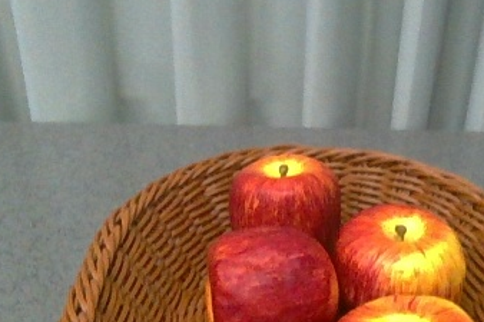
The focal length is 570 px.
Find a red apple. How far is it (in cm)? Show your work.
Position in the image: (394, 249)
Edge pixels: (335, 257), (461, 250)
Size in pixels = √((461 - 335)² + (257 - 250)²) = 126 px
True size ≈ 6.2 cm
Distance from the camera = focal length · true size / size in pixels = 570 · 6.2 / 126 = 28.0 cm
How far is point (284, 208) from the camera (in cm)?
32.1
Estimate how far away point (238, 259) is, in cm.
26.5
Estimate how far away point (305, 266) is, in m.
0.266
